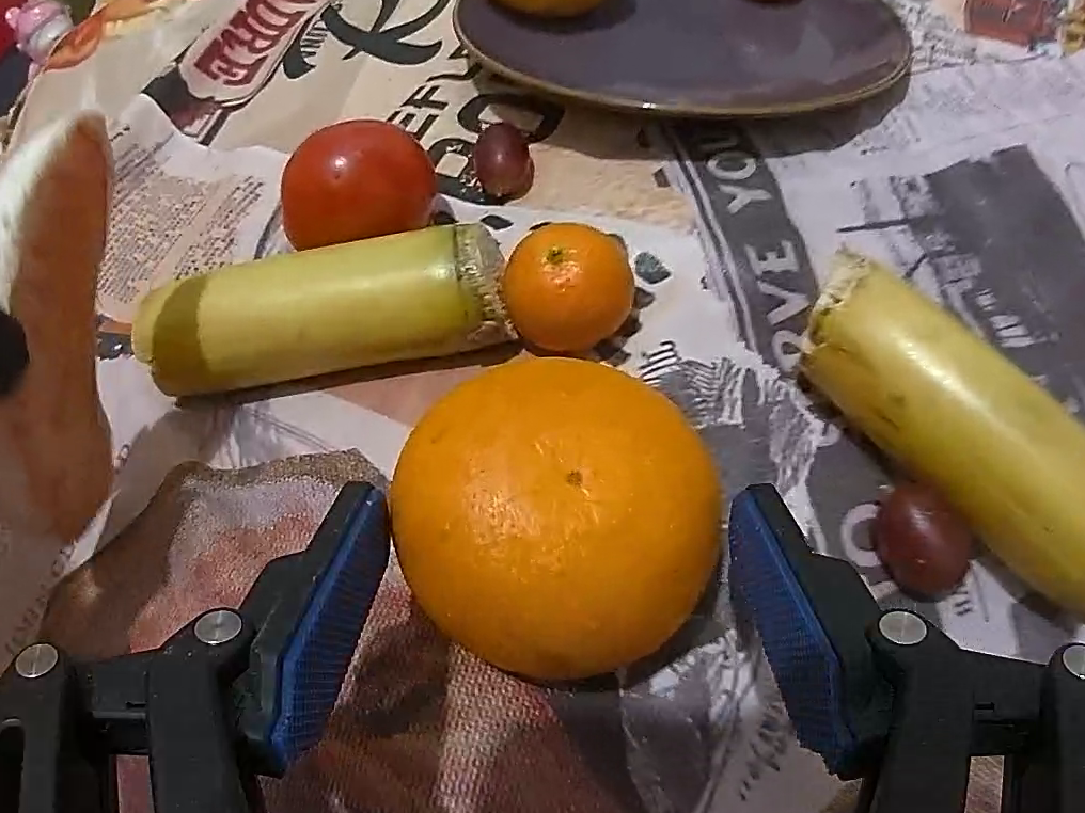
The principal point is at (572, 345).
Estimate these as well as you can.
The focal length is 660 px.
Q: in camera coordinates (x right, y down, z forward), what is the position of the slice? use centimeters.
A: (-10.8, -0.9, 11.2)
